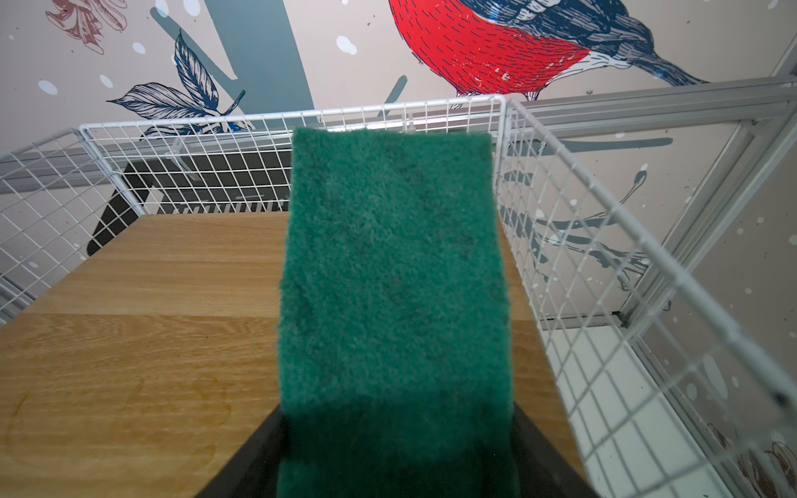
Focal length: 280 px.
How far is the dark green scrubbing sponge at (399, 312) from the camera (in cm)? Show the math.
Actual span: about 6.6 cm
Opposite edges: (281, 312), (509, 313)
Span in pixels = sqrt((509 - 281)^2 + (313 - 312)^2) = 228 px
Distance from the camera = focal length * actual span / span in pixels = 280 * 6.6 / 228 = 8.1 cm
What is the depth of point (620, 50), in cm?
32.6
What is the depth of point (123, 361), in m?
0.136
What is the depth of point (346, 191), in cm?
8.8
